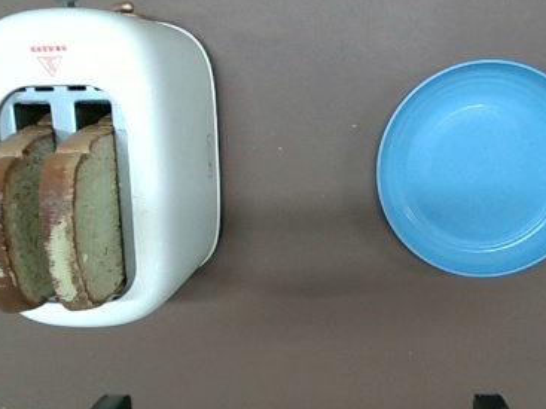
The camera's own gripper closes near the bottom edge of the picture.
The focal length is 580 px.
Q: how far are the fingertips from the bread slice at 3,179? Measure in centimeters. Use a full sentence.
The straight-line distance between the gripper tips and the bread slice at 3,179 is 25.2 centimeters.

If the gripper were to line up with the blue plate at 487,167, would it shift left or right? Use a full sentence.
The lateral correction needed for the blue plate at 487,167 is to the right.

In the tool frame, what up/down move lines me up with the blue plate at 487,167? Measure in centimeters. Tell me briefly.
Shift 4.9 centimeters up.

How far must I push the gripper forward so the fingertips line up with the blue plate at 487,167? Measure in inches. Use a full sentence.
The along-axis distance from the fingertips to the blue plate at 487,167 works out to 14.9 inches.

